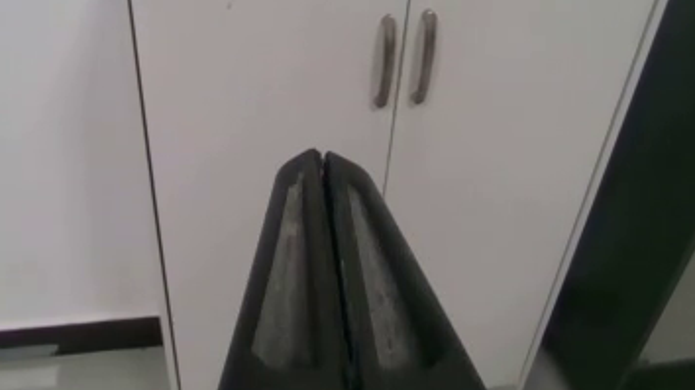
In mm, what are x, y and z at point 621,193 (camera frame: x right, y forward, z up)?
(377, 940, 3)

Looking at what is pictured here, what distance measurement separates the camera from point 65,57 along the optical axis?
0.77 meters

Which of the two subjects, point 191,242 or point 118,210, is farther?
point 118,210

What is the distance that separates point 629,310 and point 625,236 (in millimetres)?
109

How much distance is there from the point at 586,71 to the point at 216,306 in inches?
18.33

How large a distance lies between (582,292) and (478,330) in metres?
0.27

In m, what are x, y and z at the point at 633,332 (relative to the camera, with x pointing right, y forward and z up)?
(0.402, 0.958, -0.196)

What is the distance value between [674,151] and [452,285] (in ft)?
1.06

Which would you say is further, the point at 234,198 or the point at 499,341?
the point at 499,341

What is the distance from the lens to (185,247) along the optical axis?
66.8 cm

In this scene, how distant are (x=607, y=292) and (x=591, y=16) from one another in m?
0.51

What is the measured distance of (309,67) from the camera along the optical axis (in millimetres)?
583

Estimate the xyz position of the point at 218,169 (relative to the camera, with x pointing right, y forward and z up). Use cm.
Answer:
(-12.8, 62.1, 2.5)

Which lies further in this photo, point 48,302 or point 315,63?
point 48,302

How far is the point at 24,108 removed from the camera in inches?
31.07

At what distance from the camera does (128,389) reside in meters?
1.01

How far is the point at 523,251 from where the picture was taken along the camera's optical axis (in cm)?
80.8

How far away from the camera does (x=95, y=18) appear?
2.456 feet

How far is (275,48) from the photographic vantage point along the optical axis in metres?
0.56

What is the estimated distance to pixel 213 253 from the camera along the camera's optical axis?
0.68m

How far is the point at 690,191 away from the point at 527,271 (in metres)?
0.22
